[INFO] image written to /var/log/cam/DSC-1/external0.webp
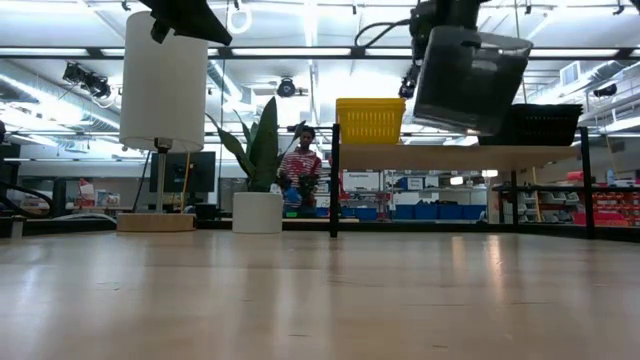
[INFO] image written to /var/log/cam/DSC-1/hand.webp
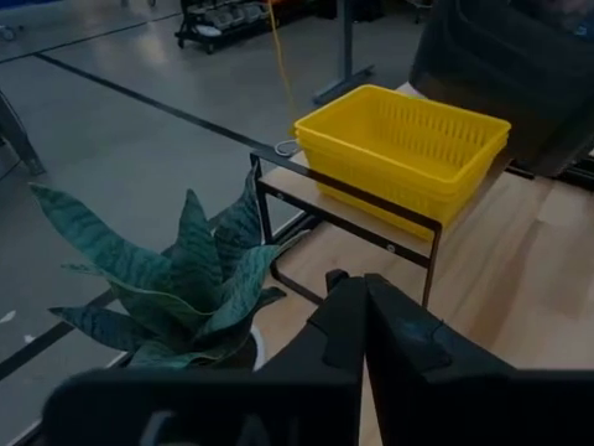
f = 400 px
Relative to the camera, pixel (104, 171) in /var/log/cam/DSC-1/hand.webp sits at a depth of 257.6 cm.
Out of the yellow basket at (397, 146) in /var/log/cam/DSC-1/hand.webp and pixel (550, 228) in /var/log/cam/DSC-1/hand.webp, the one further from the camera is pixel (550, 228) in /var/log/cam/DSC-1/hand.webp.
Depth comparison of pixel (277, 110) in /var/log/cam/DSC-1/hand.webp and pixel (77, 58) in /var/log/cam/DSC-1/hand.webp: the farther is pixel (77, 58) in /var/log/cam/DSC-1/hand.webp.
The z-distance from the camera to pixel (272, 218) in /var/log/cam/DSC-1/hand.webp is 56.7 cm.
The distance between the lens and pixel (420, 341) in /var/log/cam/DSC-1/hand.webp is 6.7 cm.
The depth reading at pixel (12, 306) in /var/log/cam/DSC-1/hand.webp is 180.0 cm.
